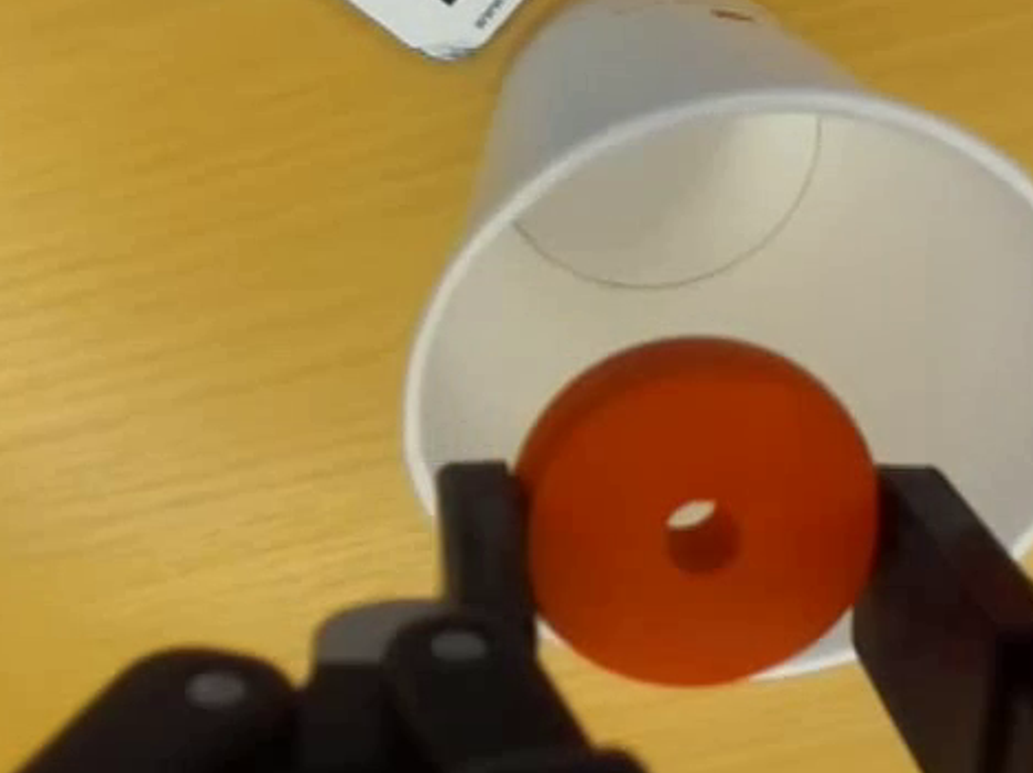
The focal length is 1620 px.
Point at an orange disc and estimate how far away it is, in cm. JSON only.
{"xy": [694, 467], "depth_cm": 16.1}
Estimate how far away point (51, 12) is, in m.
0.297
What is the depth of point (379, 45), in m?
0.299
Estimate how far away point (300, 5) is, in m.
0.295
